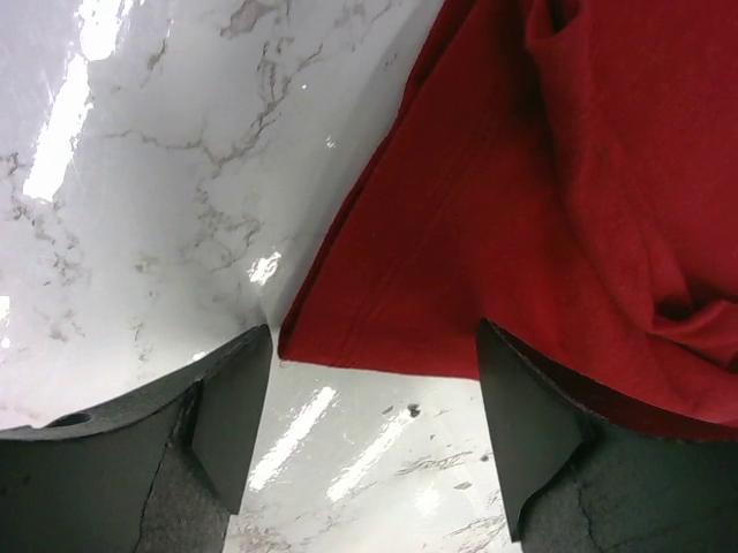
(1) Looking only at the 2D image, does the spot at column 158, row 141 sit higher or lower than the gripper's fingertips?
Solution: higher
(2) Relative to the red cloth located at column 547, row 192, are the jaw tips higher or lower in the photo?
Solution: lower
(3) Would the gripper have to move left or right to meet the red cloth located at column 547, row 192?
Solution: right
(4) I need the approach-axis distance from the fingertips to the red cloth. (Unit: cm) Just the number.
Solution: 2.6
